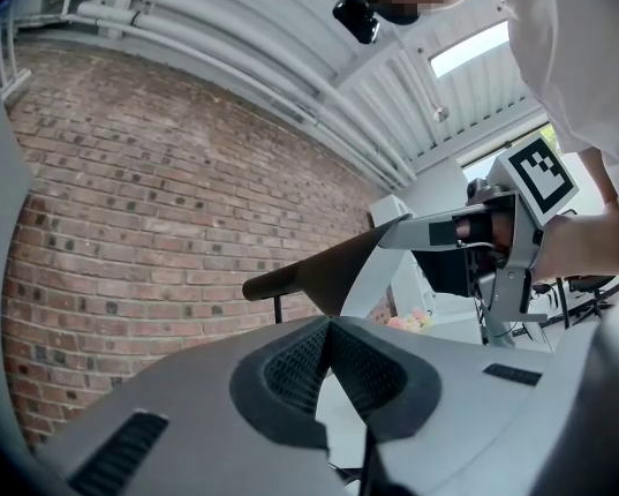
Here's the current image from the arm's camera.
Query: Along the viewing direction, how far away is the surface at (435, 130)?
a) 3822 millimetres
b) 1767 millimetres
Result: b
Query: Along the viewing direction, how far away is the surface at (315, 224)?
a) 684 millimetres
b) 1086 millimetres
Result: b
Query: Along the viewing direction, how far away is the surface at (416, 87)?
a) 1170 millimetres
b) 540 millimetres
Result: a
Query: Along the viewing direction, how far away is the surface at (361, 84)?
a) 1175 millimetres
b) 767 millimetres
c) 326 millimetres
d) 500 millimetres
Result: a
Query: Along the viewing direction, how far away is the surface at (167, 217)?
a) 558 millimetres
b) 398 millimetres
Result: a
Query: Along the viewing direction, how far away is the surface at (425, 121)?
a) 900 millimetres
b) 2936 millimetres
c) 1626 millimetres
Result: c
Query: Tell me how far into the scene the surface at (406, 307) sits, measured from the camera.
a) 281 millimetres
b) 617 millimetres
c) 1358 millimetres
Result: c
